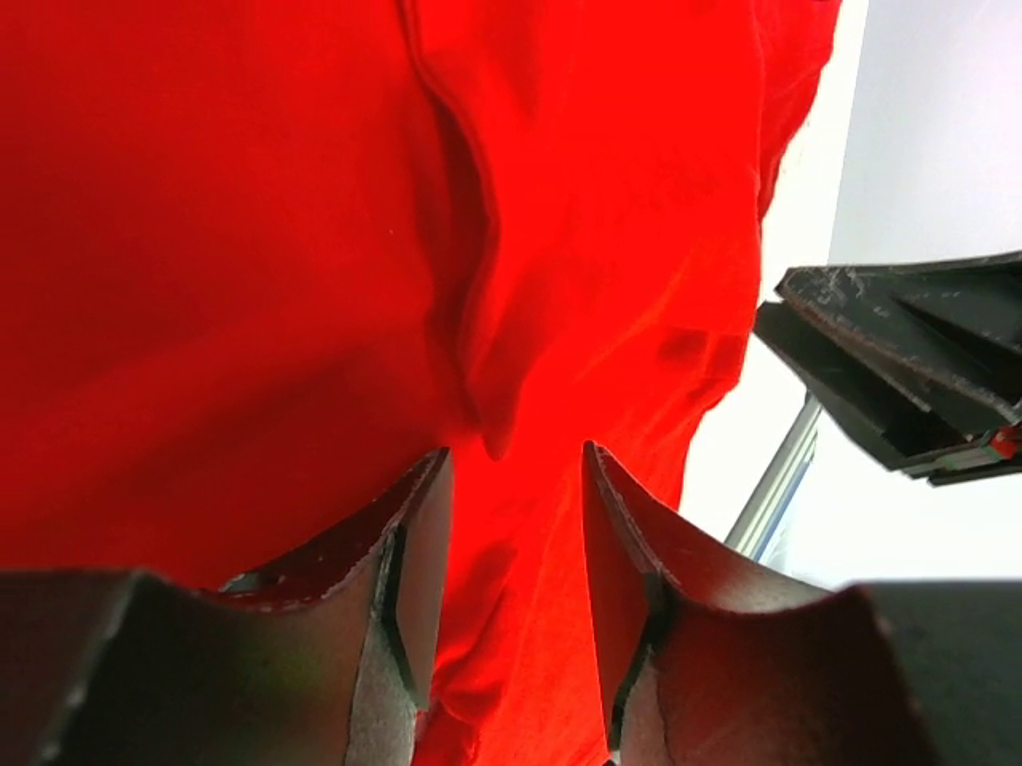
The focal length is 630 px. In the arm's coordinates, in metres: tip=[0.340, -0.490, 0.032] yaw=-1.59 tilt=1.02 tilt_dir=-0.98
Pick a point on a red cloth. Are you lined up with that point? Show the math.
Red cloth: pixel (324, 240)
Spot straight below the gripper: (496, 457)
Error right in the image ≈ -0.038 m
Error up in the image ≈ 0.056 m
Image right, in the arm's axes = (cos(yaw), sin(yaw)) = (cos(-1.59), sin(-1.59)) = (-0.019, -1.000)
Image up, in the arm's axes = (-sin(yaw), cos(yaw)) = (1.000, -0.019)
Move = error right × image right + error up × image up = -0.038 × (-0.019, -1.000) + 0.056 × (1.000, -0.019) = (0.057, 0.037) m
Goal = tip + move = (0.340, -0.490) + (0.057, 0.037) = (0.397, -0.453) m
Distance to move = √(0.057² + 0.037²) = 0.068 m
Lined up (within 0.02 m)? 0.068 ≥ 0.02, so no
